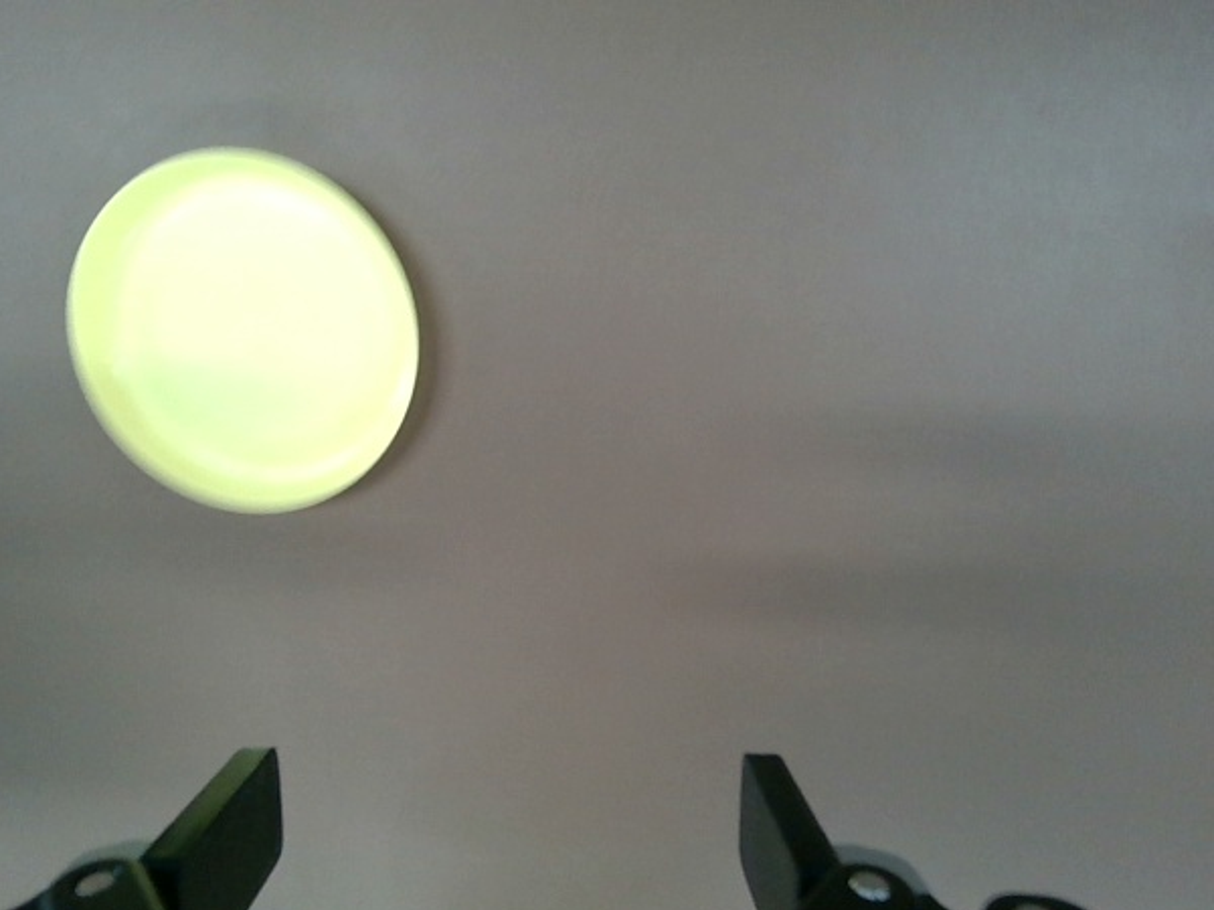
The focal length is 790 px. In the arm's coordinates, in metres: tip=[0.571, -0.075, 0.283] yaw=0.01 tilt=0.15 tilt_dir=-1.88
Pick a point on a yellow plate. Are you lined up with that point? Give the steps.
Yellow plate: at (245, 322)
Going straight down, the gripper lands at: (570, 464)
Error right in the image ≈ -0.174 m
Error up in the image ≈ 0.081 m
Image right, in the arm's axes = (cos(yaw), sin(yaw)) = (cos(0.01), sin(0.01)) = (1.000, 0.010)
Image up, in the arm's axes = (-sin(yaw), cos(yaw)) = (-0.010, 1.000)
Move = error right × image right + error up × image up = -0.174 × (1.000, 0.010) + 0.081 × (-0.010, 1.000) = (-0.175, 0.079) m
New position = tip + move = (0.571, -0.075) + (-0.175, 0.079) = (0.396, 0.004) m
Length of the move = √((-0.175)² + 0.079²) = 0.192 m
Lined up (within 0.02 m)? 0.192 ≥ 0.02, so no
